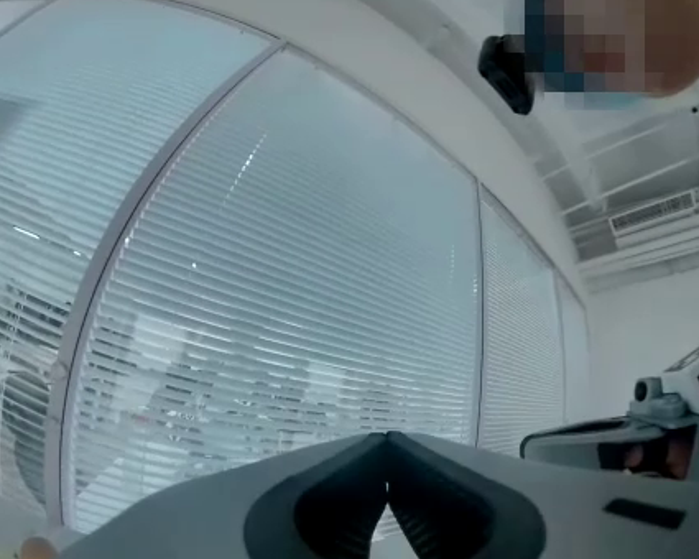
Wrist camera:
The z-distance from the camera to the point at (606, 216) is 2.05 m.
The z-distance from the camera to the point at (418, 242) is 0.83 m.
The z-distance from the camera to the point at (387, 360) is 0.63 m.
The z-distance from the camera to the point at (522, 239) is 1.37 m.
